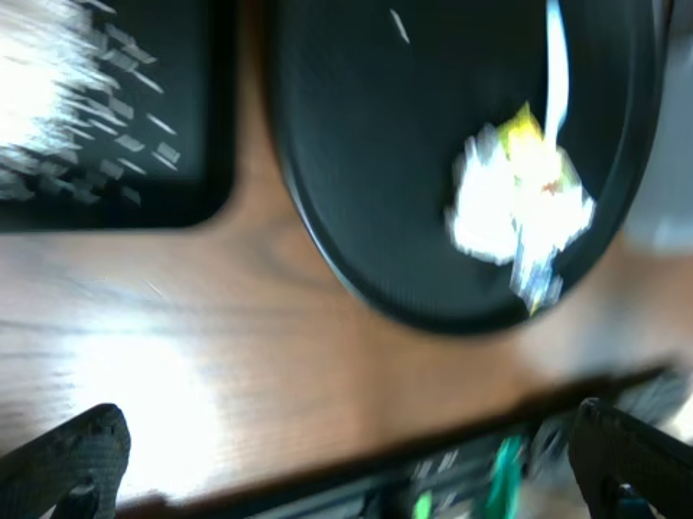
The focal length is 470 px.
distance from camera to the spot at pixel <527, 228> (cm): 37
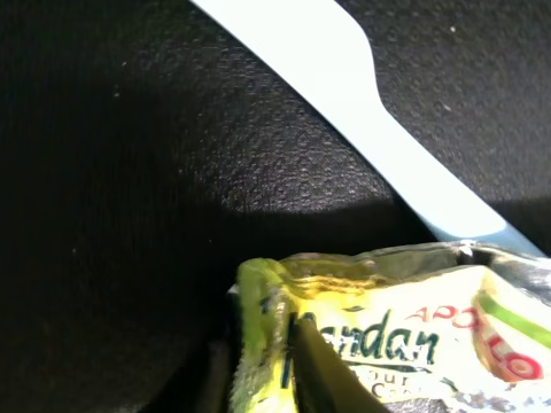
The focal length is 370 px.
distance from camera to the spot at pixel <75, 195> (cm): 9
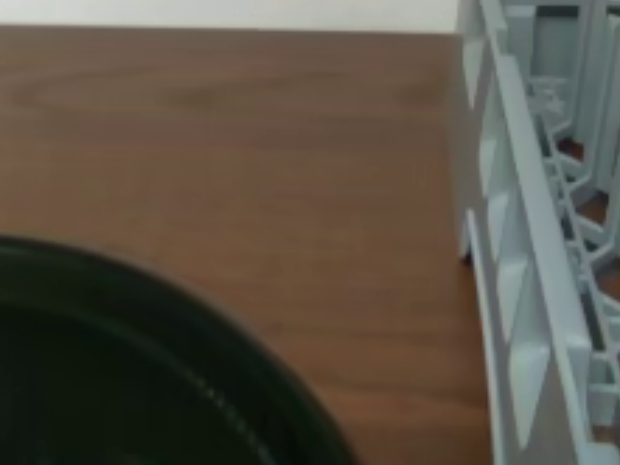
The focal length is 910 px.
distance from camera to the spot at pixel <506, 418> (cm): 27
